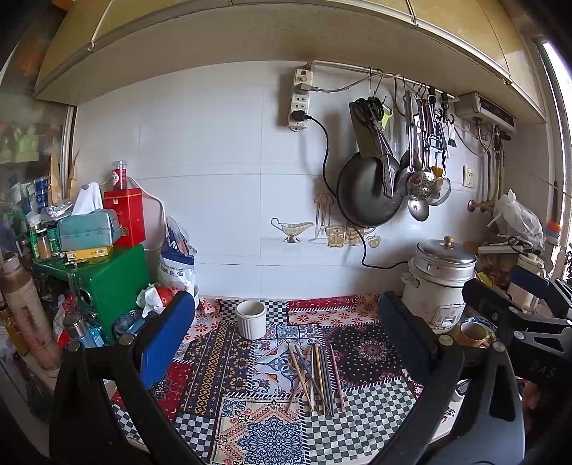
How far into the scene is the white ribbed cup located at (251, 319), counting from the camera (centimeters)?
56.5
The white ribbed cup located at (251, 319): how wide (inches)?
3.3
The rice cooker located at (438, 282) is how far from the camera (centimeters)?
50.9
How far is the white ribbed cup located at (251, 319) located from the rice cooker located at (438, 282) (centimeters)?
54.2
